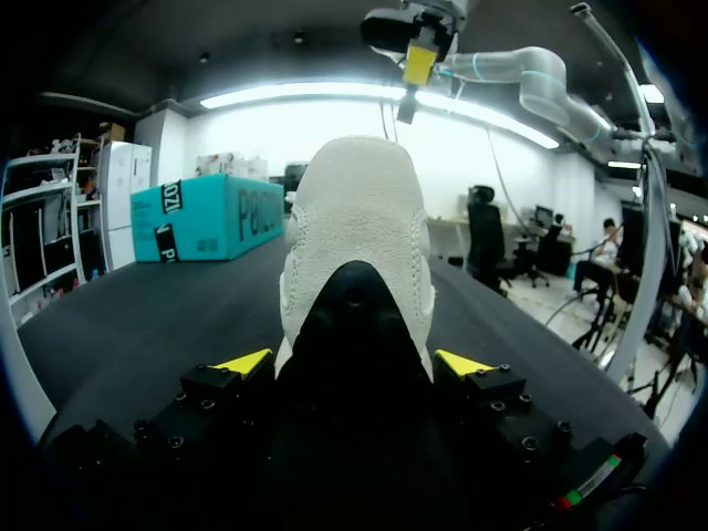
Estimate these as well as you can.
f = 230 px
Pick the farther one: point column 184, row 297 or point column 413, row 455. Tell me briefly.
Point column 184, row 297, I'd say.
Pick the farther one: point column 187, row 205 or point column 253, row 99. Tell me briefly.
Point column 253, row 99, I'd say.
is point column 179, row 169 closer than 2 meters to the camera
no
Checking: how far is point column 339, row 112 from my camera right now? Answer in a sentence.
The camera is 2.75 meters from point column 339, row 112.
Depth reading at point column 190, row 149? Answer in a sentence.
It's about 2.70 meters away.
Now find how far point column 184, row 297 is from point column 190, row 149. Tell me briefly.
About 4.01 meters.
